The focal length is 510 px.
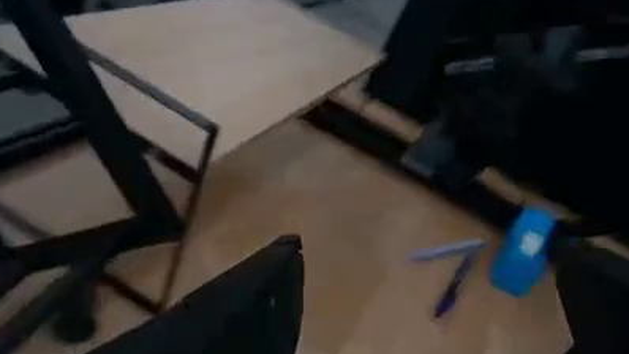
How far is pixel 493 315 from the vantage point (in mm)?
554

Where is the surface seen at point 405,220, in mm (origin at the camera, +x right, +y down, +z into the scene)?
(116, 55, 639)

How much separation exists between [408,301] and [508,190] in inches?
14.65

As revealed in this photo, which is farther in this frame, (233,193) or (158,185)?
(233,193)

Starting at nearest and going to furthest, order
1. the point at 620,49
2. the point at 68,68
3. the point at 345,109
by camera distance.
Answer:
the point at 68,68 < the point at 620,49 < the point at 345,109

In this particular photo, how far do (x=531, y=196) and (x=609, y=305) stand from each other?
2.651 ft

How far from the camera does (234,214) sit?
0.543 metres

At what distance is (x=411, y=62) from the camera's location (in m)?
1.029

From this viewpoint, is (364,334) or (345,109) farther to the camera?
(345,109)

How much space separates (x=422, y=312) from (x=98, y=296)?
297mm

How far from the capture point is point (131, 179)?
30.6 centimetres

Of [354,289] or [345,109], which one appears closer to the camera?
[354,289]

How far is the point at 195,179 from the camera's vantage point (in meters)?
0.337

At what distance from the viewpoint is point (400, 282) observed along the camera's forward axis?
0.545 meters

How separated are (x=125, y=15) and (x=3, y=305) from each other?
0.254 meters

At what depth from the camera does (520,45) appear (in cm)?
47.3

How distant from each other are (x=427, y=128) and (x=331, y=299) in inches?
15.74

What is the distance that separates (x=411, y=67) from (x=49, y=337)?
0.827 m

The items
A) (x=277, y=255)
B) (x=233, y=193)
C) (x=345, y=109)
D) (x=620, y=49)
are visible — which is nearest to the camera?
(x=277, y=255)

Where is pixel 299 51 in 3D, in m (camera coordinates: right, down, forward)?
(-0.014, -0.135, 0.555)

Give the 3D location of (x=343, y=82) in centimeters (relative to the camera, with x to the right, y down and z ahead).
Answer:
(3.3, -9.9, 54.0)

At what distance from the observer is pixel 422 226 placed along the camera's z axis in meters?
0.641

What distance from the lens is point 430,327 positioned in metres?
0.506
